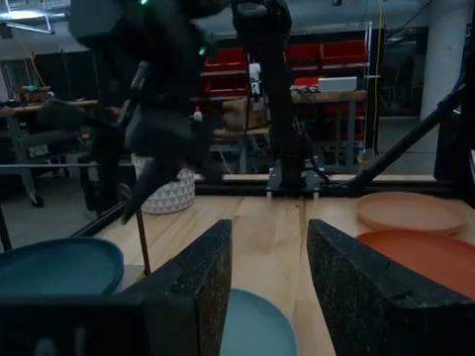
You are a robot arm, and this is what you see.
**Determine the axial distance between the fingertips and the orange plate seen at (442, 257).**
289mm.

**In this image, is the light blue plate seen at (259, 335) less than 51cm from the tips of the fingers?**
Yes.

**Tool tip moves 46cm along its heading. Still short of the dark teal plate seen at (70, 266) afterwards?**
No.

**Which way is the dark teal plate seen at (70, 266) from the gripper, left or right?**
Left.

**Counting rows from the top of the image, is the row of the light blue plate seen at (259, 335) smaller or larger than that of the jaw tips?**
Larger.

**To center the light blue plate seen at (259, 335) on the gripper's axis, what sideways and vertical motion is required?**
Right 4mm, down 218mm.

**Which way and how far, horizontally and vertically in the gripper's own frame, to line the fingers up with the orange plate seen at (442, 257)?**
Right 267mm, down 199mm.

